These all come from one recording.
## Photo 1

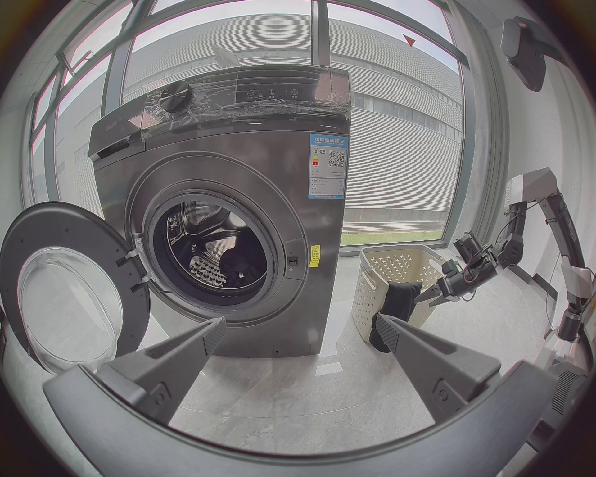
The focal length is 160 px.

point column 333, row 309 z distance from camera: 76.7 cm
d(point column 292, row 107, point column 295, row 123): 2.6 cm
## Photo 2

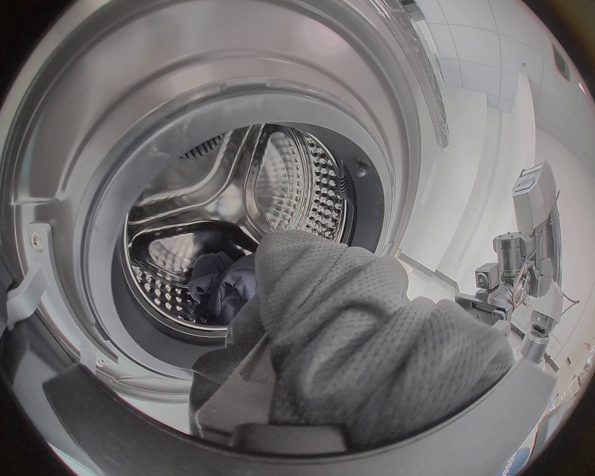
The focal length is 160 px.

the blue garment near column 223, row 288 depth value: 27.6 cm
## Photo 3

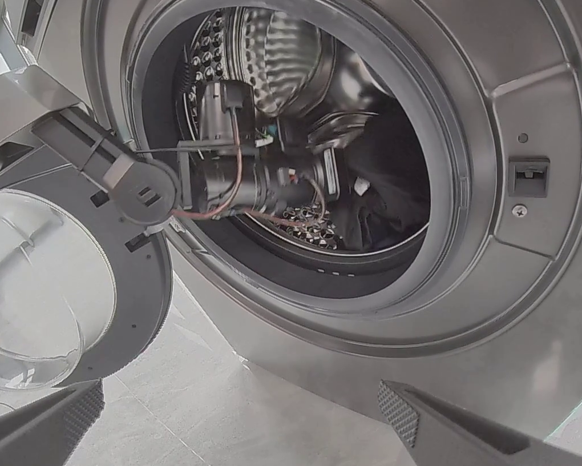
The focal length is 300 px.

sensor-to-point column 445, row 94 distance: 13.4 cm
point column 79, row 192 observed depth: 29.9 cm
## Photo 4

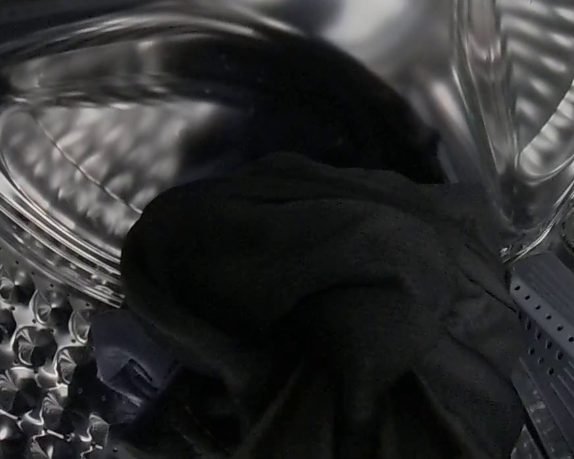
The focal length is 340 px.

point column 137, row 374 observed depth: 17.6 cm
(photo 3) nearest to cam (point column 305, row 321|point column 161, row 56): point column 161, row 56
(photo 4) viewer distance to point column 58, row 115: 15.8 cm
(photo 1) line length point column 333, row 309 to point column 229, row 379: 56.3 cm
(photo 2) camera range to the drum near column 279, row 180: 41.5 cm
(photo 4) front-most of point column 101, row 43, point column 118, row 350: point column 101, row 43
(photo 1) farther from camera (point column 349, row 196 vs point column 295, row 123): point column 349, row 196
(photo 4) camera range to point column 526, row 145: 19.0 cm
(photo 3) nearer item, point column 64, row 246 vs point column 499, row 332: point column 499, row 332
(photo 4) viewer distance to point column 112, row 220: 21.5 cm
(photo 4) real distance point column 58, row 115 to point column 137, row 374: 13.8 cm
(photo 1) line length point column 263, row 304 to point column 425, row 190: 151.4 cm
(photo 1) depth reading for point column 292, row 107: 20.3 cm
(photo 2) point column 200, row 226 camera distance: 33.4 cm
